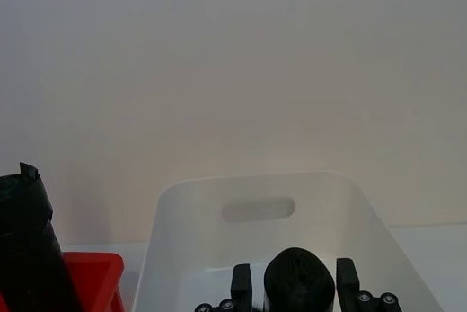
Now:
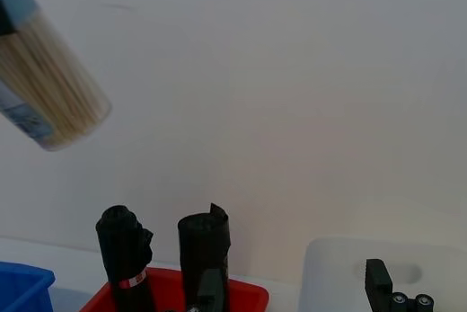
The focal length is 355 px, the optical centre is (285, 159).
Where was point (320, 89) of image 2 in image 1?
[149, 3]
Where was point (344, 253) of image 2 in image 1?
[210, 197]
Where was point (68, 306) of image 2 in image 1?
out of view
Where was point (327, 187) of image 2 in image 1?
[182, 126]
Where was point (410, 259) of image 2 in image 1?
[282, 192]
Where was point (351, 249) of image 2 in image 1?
[217, 192]
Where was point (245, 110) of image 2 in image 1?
[54, 37]
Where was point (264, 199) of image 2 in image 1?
[108, 150]
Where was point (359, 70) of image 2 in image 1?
out of view
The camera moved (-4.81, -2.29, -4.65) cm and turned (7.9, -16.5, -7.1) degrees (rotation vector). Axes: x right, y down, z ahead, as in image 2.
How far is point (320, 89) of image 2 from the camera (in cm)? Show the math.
Same point in image 1: (149, 3)
Lens distortion: small
With the camera's turn undone = (149, 3) rotated by (-7.9, 16.5, 7.1) degrees = (276, 58)
Parallax in x = 276 − 320 = -44 px
Pixels from centre = 276 − 285 = -9 px
Depth = (focal length × move right − pixels from centre × move ahead) ÷ parallax = (355 × (-4.81) − (-9) × (-4.65)) ÷ (-44) = (-1707.55 − 41.85) ÷ (-44) = -1749.4 ÷ (-44) = 39.8 cm
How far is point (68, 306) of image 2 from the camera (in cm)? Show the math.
Same point in image 1: out of view, so can't triangulate
Depth by eye ≈ 44.7 cm
